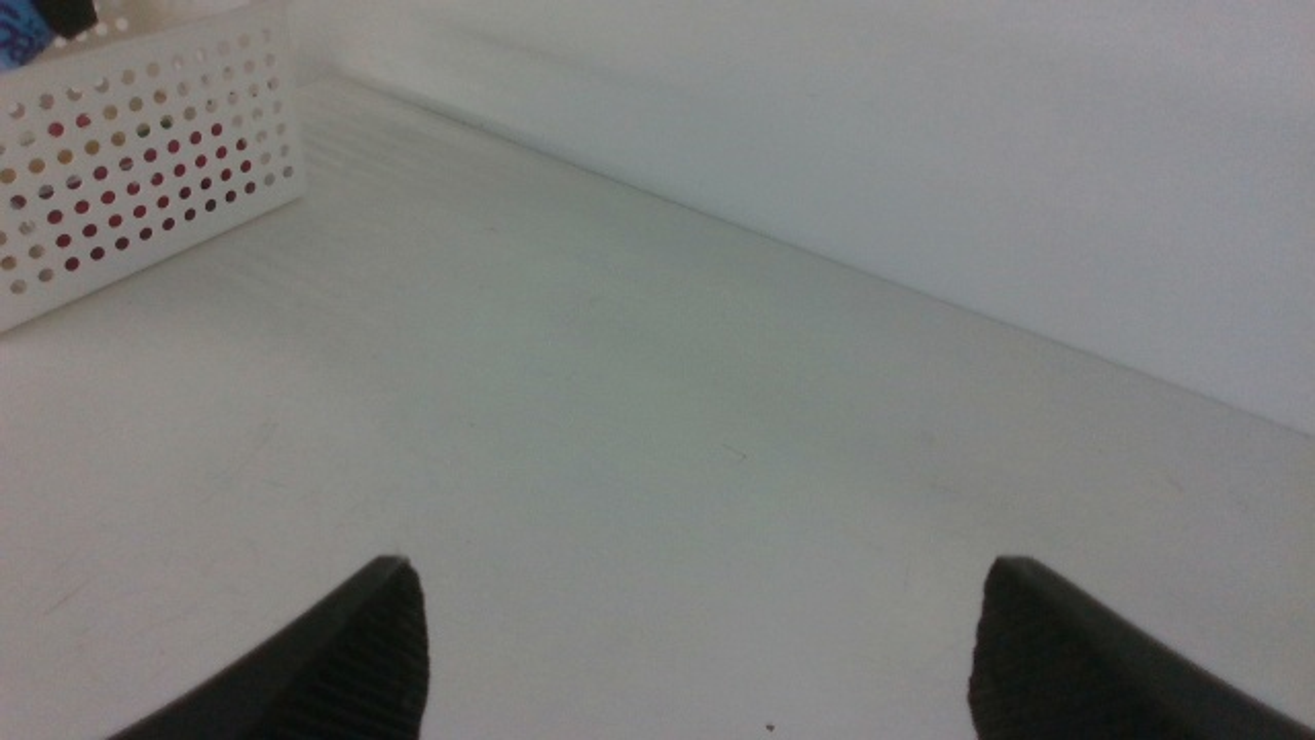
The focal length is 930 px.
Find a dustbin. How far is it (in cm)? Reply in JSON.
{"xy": [142, 142], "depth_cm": 56.0}
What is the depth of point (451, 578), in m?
0.441
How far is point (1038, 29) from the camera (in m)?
0.521
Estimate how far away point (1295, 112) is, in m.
0.474
